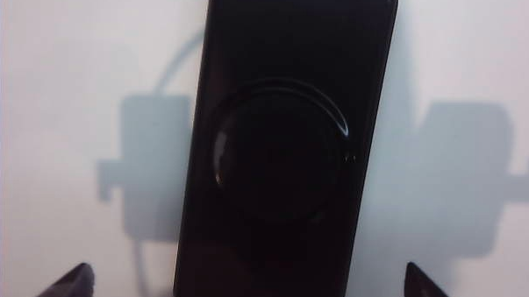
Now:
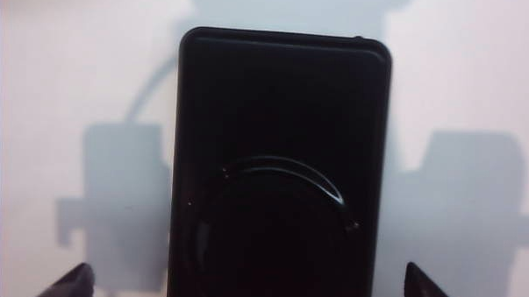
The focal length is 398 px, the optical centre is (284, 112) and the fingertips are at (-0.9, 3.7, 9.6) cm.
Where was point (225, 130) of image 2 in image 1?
[245, 54]
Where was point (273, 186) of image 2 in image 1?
[284, 106]
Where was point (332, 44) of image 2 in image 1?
out of view
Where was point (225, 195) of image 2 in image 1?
[241, 111]
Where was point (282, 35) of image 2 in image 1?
out of view
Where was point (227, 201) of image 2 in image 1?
[243, 116]
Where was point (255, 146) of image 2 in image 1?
[271, 69]
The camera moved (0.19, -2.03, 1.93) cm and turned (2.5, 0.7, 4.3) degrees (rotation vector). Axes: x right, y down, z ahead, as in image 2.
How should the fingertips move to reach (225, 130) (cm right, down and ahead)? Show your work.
Same point in image 1: (245, 54)
Lens distortion: small
Corrected for the turn = (245, 54) rotated by (-2.5, -0.7, -4.3) degrees = (237, 75)
Disparity in y = 75 − 130 = -55 px
Pixels from centre = 75 − 112 = -37 px
Depth = (focal length × move down − pixels from centre × move ahead) / disparity = (398 × (-2.03) − (-37) × 1.93) / (-55) = (-807.94 − (-71.41)) / (-55) = -736.53 / (-55) = 13.4 cm
Right of the camera = (x − centre x) × depth / focal length = (225 − 284) × 13.4 / 398 = -2.0 cm
Down from the camera = (y − centre y) × depth / focal length = (130 − 112) × 13.4 / 398 = 0.6 cm
Offset = (right, down, depth) − fingertips = (-2.0, 0.6, 13.4) − (-0.9, 3.7, 9.6) = (-1.1, -3.1, 3.8) cm
Would the fingertips close on that exact spot? no
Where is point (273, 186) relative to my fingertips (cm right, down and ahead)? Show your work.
Same point in image 1: (284, 106)
Lens distortion: small
Corrected for the turn = (284, 106) rotated by (-2.5, -0.7, -4.3) degrees = (279, 124)
Disparity in y = 124 − 186 = -62 px
Pixels from centre = 124 − 112 = 12 px
Depth = (focal length × move down − pixels from centre × move ahead) / disparity = (398 × (-2.03) − 12 × 1.93) / (-62) = (-807.94 − 23.16) / (-62) = -831.1 / (-62) = 13.4 cm
Right of the camera = (x − centre x) × depth / focal length = (273 − 284) × 13.4 / 398 = -0.4 cm
Down from the camera = (y − centre y) × depth / focal length = (186 − 112) × 13.4 / 398 = 2.5 cm
Offset = (right, down, depth) − fingertips = (-0.4, 2.5, 13.4) − (-0.9, 3.7, 9.6) = (0.5, -1.2, 3.8) cm
Would the fingertips close on that exact spot? no
